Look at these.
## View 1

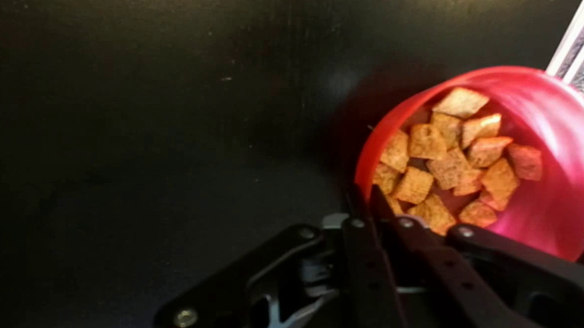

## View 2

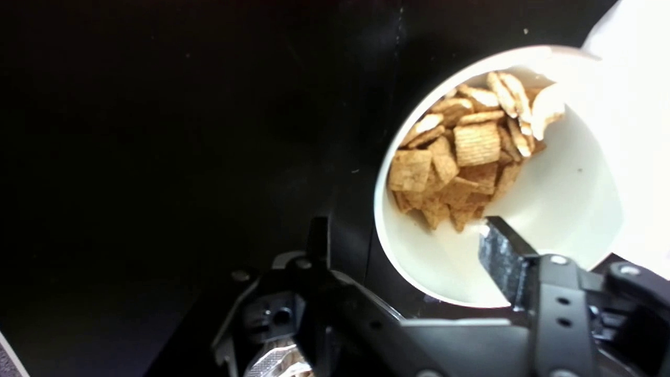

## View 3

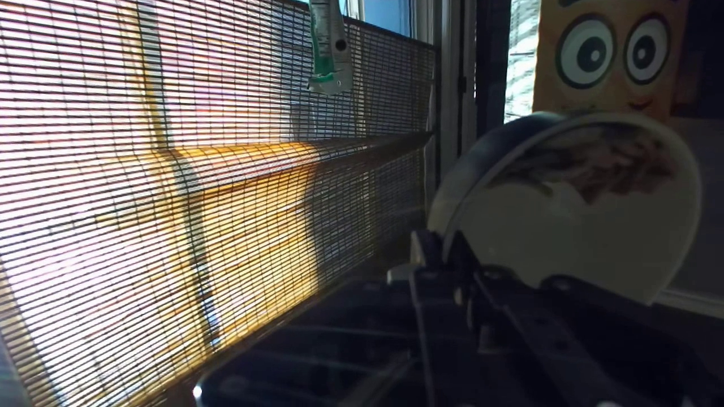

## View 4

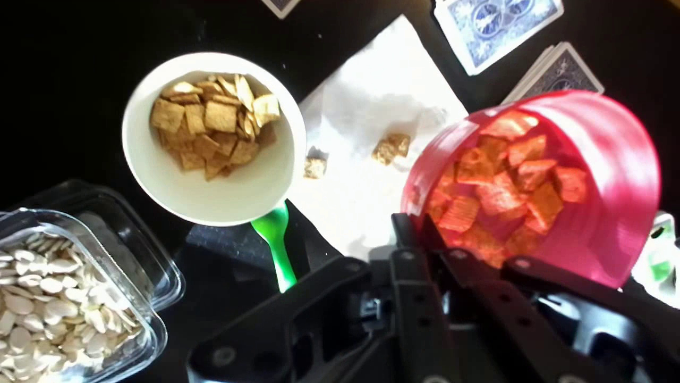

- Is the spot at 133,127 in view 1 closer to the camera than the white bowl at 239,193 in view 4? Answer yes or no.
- Yes.
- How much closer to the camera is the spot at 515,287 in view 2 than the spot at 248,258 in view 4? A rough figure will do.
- 223 millimeters.
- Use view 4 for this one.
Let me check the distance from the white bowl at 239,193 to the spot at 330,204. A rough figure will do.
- 86 millimeters.
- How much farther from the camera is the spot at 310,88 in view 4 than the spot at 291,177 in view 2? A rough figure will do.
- 96 millimeters.
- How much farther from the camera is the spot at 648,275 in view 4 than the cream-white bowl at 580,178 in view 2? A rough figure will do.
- 223 millimeters.
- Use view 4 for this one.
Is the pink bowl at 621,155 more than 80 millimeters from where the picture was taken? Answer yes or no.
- Yes.
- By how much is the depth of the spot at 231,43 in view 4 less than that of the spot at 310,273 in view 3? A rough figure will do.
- 1385 millimeters.
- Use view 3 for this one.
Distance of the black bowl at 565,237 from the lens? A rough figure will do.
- 209 millimeters.
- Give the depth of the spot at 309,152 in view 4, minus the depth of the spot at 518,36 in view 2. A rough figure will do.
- 140 millimeters.
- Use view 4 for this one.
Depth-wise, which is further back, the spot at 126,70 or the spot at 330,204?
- The spot at 330,204.
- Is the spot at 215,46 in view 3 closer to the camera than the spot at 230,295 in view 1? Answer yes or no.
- No.
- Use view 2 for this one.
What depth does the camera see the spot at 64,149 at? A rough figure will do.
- 202 millimeters.
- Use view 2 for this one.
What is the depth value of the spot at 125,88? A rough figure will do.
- 191 millimeters.
